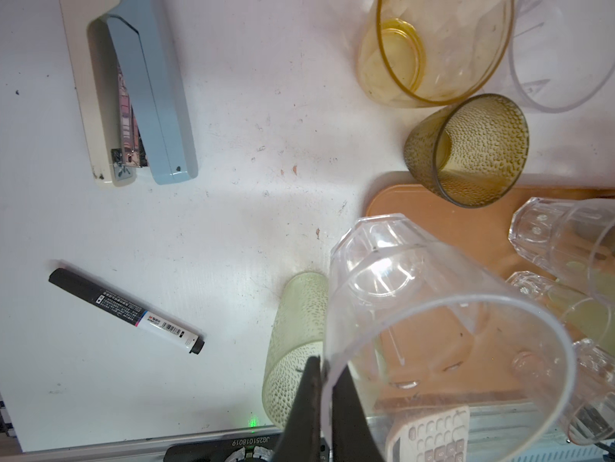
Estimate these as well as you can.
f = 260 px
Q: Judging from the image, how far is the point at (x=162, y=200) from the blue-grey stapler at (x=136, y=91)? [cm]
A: It comes to 8.7 centimetres.
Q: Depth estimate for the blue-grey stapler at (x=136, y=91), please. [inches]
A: 7.4 inches or so.
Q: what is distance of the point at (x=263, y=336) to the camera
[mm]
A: That's 293 millimetres.
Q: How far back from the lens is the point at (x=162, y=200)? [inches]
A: It's 9.6 inches away.
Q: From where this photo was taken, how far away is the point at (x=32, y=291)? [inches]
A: Maybe 10.2 inches.
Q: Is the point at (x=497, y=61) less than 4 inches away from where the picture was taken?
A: no
